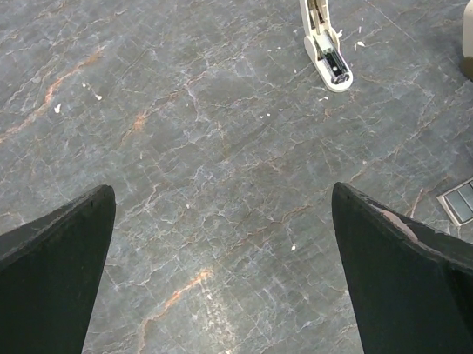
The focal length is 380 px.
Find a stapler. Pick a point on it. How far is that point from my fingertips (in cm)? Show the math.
Where the fingertips would meet: pixel (221, 193), depth ≈ 14.9 cm
Stapler: pixel (321, 36), depth ≈ 37.9 cm
Forward = object depth - fingertip depth = 37.9 - 14.9 = 23.0 cm
Right of the fingertips ≈ 9.8 cm
Down from the fingertips ≈ -12.9 cm
Total distance = √(forward² + right² + down²) = √(23.0² + 9.8² + (-12.9)²) = 28.1 cm
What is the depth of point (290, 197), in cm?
35.7
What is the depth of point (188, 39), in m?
0.418
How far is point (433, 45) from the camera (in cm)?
38.5
